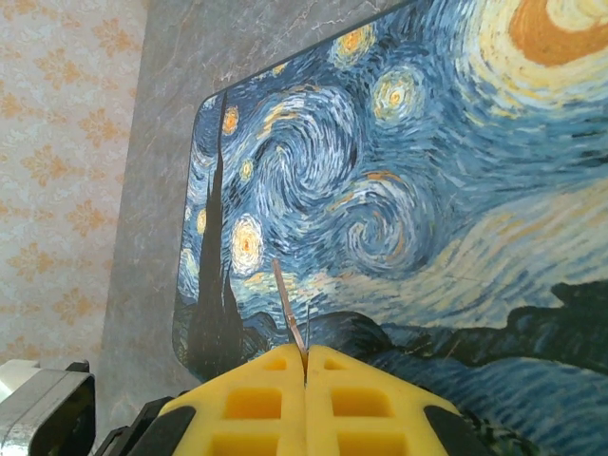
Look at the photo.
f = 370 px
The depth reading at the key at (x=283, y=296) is 117 mm.
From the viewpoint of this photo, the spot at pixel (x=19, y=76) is 507 mm away.
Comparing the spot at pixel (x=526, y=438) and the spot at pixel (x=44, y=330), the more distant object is the spot at pixel (x=44, y=330).
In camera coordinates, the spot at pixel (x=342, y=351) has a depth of 98 mm.
